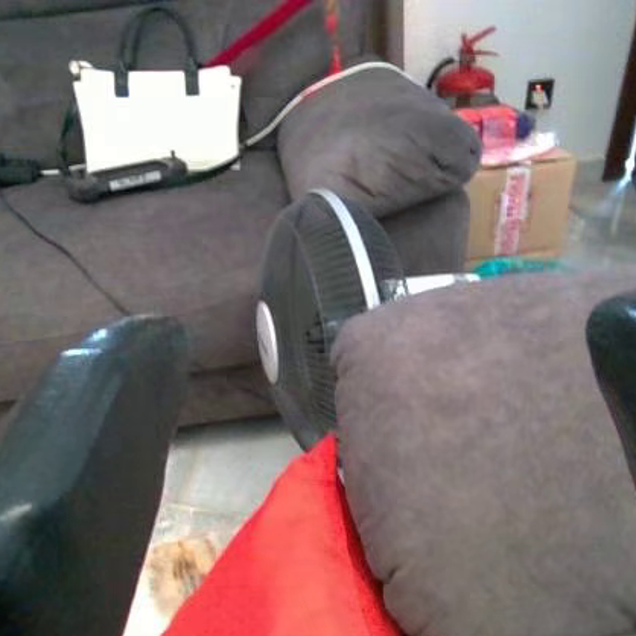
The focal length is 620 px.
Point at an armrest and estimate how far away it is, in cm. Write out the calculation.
Position in the image: (372, 137)
Edges: (287, 176), (453, 114)
Size in pixels = sqrt((453 - 287)^2 + (176 - 114)^2) = 177 px
True size ≈ 26.7 cm
Depth = focal length * true size / size in pixels = 620 * 26.7 / 177 = 93.5 cm
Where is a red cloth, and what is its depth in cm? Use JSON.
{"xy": [288, 604], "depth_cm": 41.3}
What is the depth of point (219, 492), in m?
1.110
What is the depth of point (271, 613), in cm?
41.2
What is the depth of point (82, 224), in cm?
99.4
